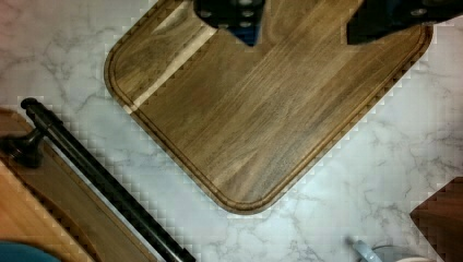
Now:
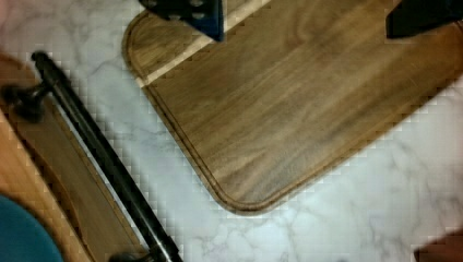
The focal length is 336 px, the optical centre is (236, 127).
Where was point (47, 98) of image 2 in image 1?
[42, 142]
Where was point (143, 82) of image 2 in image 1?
[131, 108]
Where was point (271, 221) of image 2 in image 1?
[275, 214]
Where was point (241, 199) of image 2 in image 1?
[244, 199]
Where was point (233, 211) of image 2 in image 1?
[238, 212]
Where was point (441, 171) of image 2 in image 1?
[421, 140]
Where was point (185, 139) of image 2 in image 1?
[180, 155]
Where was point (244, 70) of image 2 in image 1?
[223, 79]
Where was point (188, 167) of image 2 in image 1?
[188, 180]
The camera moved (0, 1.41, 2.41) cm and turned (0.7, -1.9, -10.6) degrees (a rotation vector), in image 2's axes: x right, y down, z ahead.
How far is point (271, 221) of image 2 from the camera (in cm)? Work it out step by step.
Same point in image 1: (275, 214)
Lens distortion: small
Without the rotation = (275, 214) rotated by (-0.7, 1.9, 10.6) degrees = (269, 225)
Disparity in y = 225 − 221 = 4 px, too small to triangulate
Depth ≈ 42.6 cm
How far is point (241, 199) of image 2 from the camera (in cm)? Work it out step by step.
Same point in image 1: (244, 199)
Lens distortion: small
Without the rotation = (244, 199) rotated by (-0.7, 1.9, 10.6) degrees = (241, 205)
Disparity in y = 205 − 199 = 6 px, too small to triangulate
Depth ≈ 41.5 cm
